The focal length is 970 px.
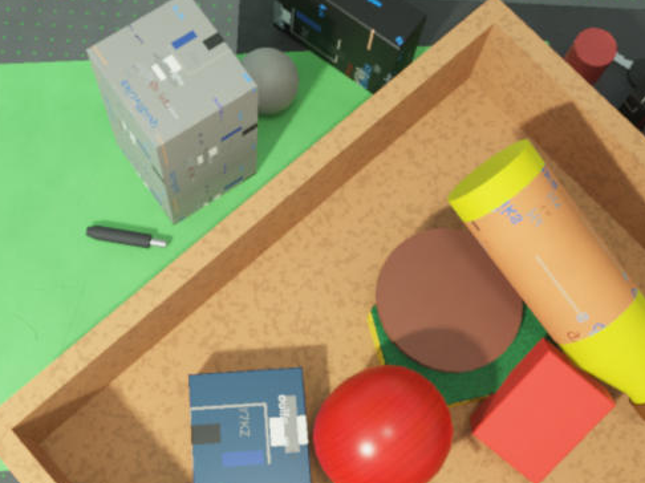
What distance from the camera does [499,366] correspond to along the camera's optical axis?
586mm

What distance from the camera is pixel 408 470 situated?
1.649 ft

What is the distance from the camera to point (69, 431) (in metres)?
0.580

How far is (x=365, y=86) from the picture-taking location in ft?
2.181

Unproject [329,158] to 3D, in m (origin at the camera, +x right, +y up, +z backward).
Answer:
(0.004, 0.048, -0.570)

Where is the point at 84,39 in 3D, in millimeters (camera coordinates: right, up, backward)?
(-362, 307, -1472)

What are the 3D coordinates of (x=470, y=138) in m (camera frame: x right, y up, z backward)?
(0.099, 0.069, -0.660)

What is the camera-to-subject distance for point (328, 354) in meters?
0.606

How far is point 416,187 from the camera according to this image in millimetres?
646

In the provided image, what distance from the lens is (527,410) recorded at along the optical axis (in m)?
0.557

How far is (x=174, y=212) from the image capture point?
23.94 inches

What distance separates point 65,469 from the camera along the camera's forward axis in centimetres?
57.2
